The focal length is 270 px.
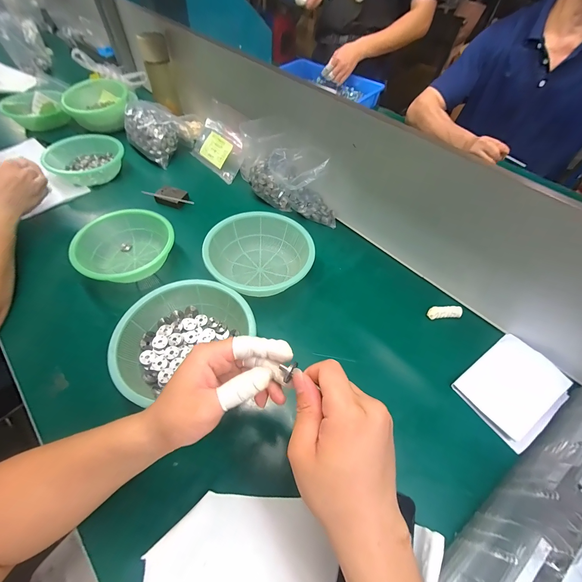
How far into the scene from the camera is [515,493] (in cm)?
31.4

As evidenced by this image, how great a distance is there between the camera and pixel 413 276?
53.9 centimetres

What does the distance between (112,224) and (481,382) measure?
0.704 meters

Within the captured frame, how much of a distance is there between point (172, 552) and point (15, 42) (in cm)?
155.3

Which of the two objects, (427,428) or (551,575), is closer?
(551,575)

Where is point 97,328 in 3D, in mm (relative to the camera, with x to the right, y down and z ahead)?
(-326, 64, 464)

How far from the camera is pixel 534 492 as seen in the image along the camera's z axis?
30.5 cm

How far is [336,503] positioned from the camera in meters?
0.189

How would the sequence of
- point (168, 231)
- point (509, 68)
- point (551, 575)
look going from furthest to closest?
1. point (509, 68)
2. point (168, 231)
3. point (551, 575)

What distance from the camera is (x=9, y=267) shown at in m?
0.472

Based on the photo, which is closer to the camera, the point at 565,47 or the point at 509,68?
the point at 565,47

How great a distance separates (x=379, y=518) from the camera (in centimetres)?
18.5

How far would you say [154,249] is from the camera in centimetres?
52.5

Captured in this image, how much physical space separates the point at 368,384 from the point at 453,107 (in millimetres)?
975

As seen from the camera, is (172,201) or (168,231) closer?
(168,231)

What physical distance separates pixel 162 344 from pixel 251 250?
24.1 cm

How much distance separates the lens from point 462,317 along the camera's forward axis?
0.481 meters

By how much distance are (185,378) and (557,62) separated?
115.2 cm

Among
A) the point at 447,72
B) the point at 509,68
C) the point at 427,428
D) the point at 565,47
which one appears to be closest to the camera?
the point at 427,428

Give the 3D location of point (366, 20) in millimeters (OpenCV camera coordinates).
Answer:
(254, -915, 930)

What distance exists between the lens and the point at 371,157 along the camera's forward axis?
517mm

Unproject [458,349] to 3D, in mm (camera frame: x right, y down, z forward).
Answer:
(272, 95, 447)

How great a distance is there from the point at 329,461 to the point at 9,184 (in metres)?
0.673
